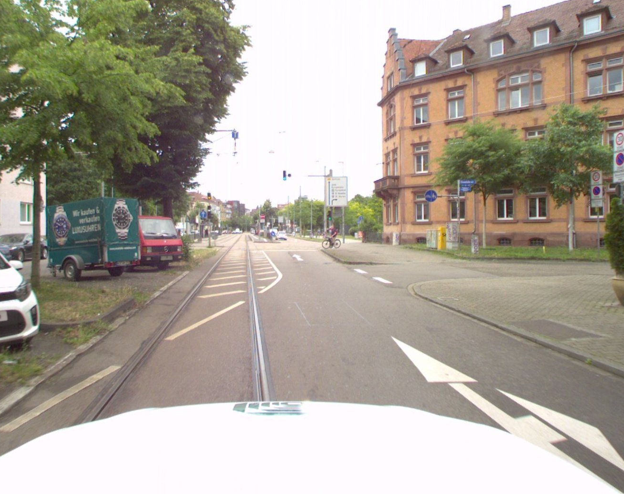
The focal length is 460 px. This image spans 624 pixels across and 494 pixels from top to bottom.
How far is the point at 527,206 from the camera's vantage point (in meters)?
32.2

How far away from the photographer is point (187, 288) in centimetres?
1169

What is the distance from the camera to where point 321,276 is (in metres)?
15.0

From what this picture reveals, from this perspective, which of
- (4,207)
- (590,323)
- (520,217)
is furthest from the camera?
(520,217)

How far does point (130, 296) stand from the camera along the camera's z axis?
8988 millimetres

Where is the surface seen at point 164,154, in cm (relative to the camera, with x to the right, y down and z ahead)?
(-572, -348, 1693)

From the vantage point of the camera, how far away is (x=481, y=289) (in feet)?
38.6

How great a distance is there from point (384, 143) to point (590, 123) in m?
21.2

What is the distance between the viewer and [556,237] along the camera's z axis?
31.2 m

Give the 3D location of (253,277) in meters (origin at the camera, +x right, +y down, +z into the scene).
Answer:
(-1.95, 0.95, 14.58)

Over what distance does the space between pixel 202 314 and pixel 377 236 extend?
37923 millimetres

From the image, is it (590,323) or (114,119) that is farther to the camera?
(114,119)

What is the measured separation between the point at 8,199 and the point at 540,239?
34.9 m

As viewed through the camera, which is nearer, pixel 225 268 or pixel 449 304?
pixel 449 304

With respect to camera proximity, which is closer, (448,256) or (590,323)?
(590,323)

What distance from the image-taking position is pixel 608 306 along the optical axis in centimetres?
885

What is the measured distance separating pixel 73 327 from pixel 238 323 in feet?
8.20

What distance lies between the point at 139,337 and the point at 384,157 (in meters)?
37.6

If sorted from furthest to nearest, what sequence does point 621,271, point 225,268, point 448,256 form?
point 448,256
point 225,268
point 621,271

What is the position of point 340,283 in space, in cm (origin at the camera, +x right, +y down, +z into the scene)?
(68, 99, 1303)

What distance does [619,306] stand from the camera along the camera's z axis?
8.69m

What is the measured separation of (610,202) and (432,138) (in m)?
28.4

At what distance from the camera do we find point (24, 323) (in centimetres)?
531
